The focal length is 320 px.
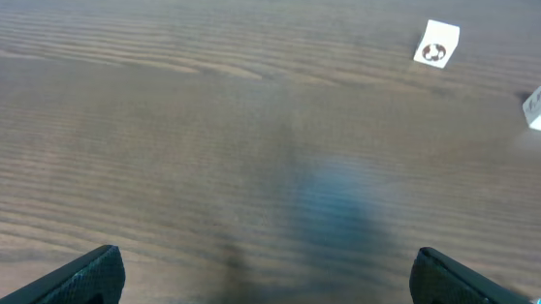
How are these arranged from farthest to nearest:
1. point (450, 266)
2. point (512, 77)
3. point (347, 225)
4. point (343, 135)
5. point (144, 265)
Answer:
point (512, 77) > point (343, 135) > point (347, 225) > point (144, 265) > point (450, 266)

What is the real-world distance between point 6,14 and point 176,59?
221 millimetres

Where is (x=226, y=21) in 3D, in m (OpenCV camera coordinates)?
(-0.050, -0.148, 0.355)

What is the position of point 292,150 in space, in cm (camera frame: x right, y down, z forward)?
(1.7, -0.1, 25.3)

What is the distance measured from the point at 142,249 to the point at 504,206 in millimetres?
256

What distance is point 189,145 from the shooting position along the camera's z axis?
251 millimetres

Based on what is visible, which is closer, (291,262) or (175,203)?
(291,262)

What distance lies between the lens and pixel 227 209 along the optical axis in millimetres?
221

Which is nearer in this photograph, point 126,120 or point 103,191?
point 103,191

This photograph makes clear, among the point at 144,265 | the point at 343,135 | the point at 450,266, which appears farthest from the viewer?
the point at 343,135

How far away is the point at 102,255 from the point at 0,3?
441mm

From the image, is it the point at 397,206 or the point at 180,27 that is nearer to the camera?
the point at 397,206

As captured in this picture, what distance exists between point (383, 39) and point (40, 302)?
0.36 metres

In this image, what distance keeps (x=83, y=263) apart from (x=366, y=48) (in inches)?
12.88

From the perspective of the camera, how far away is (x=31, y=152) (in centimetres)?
24.1

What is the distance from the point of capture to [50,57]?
0.31 metres

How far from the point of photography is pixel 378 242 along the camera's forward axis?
211 mm

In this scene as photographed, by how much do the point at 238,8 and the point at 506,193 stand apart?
32.4 cm

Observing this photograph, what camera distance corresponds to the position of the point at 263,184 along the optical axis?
23.3cm

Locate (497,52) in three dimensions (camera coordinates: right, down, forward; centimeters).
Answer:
(24.3, -10.6, 33.8)

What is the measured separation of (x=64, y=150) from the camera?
244 mm

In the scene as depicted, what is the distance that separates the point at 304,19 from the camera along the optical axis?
14.27 inches

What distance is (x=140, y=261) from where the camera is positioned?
0.20 meters
